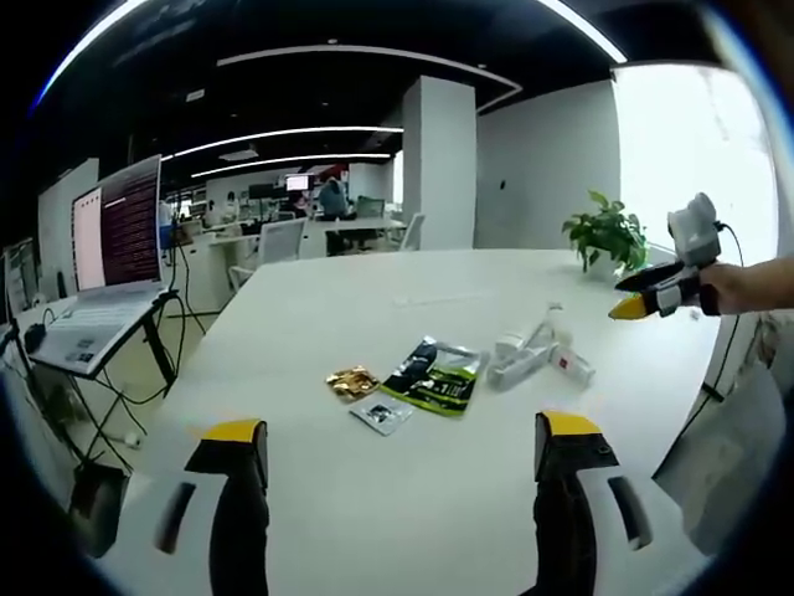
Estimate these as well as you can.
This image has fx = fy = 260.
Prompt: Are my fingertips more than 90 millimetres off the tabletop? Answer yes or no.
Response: Yes

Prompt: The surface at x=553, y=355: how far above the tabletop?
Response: It's 16 millimetres up.

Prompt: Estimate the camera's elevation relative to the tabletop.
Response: It's 241 millimetres up.

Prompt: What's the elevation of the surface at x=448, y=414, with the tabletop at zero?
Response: It's 0 millimetres up.

